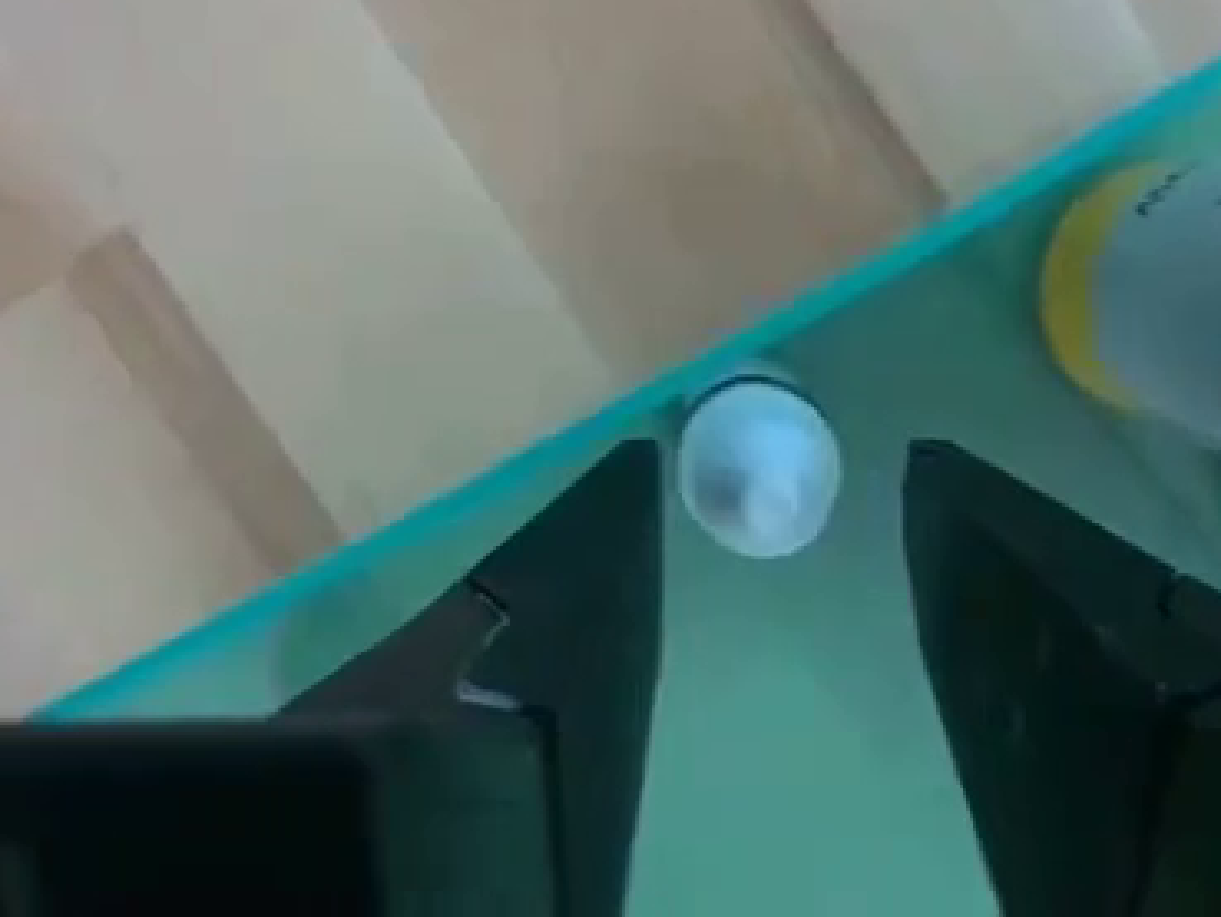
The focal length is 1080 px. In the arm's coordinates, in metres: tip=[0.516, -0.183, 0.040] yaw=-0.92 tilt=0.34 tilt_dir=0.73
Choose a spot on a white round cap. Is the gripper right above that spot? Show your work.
White round cap: pixel (759, 468)
Where the gripper would land: (811, 504)
Gap right in the image: about -0.005 m
Gap up in the image: about 0.004 m
Image right, in the arm's axes = (cos(yaw), sin(yaw)) = (cos(-0.92), sin(-0.92)) = (0.606, -0.796)
Image up, in the arm's axes = (-sin(yaw), cos(yaw)) = (0.796, 0.606)
Move = gap right * image right + gap up * image up = -0.005 * (0.606, -0.796) + 0.004 * (0.796, 0.606) = (0.000, 0.006) m
Goal = tip + move = (0.516, -0.183) + (0.000, 0.006) = (0.516, -0.177) m
Distance to move = sqrt(0.000^2 + 0.006^2) = 0.006 m
Lined up (within 0.02 m)? 0.006 < 0.02, so yes
